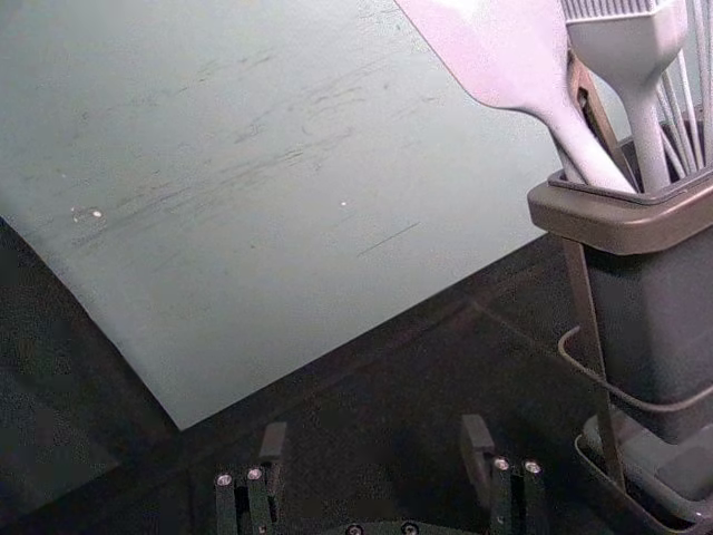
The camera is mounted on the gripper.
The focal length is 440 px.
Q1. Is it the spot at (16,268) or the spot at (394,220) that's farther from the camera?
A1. The spot at (394,220)

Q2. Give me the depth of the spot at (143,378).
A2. 674 millimeters

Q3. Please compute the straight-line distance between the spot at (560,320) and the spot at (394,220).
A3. 410 millimeters

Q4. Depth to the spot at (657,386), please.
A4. 171 millimeters

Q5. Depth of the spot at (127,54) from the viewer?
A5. 542 millimeters

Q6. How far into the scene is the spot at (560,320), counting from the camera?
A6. 356 millimeters

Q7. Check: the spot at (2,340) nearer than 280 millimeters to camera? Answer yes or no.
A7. No

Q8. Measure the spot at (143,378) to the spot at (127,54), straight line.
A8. 461 millimeters

